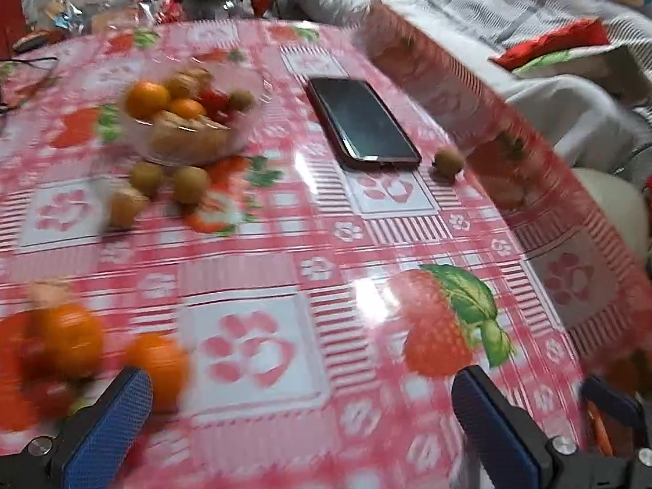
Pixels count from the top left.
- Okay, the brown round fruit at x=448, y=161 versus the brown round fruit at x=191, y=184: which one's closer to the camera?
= brown round fruit at x=191, y=184
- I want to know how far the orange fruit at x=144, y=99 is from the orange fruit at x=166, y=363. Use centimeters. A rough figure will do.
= 20
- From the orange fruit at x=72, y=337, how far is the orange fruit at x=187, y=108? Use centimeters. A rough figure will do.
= 19
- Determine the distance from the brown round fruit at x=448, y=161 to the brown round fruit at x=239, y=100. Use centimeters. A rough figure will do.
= 18
